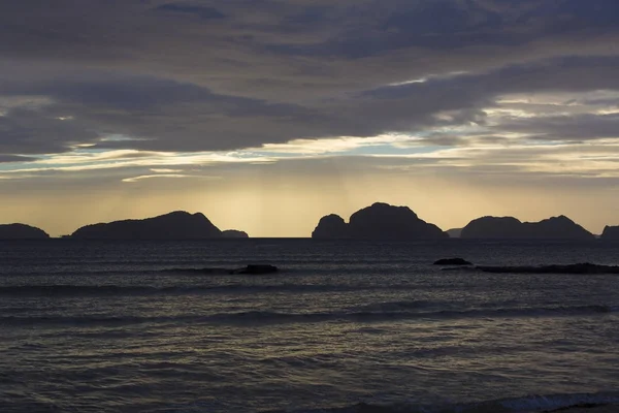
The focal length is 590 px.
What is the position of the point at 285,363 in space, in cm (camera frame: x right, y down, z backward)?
(-100, 647, -2439)

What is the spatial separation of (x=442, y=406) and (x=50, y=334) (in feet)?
71.8

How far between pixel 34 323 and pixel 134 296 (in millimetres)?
15942

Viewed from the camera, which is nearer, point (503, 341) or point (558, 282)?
point (503, 341)

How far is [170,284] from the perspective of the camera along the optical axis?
2470 inches

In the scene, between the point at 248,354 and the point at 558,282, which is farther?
the point at 558,282

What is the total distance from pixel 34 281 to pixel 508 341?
55.5 metres

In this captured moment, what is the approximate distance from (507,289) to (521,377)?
36.4 meters

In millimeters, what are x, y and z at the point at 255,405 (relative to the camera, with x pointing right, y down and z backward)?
(-1736, 6366, -19016)

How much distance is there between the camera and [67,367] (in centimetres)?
2359

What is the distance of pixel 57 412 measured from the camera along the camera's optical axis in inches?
721

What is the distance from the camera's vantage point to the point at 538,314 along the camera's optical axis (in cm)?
3906

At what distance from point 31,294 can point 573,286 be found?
51584mm

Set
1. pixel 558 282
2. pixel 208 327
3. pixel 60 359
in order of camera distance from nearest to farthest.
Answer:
pixel 60 359
pixel 208 327
pixel 558 282

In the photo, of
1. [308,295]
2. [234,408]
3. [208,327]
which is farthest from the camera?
[308,295]

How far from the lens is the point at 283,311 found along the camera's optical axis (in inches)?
1597

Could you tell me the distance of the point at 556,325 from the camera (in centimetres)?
3419

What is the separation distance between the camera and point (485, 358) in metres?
25.2

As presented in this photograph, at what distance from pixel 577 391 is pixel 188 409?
515 inches

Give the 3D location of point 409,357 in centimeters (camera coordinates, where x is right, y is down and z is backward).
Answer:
(428, 651, -2553)

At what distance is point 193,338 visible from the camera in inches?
1185

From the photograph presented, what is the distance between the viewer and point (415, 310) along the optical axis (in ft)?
134

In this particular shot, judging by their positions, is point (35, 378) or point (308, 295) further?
point (308, 295)
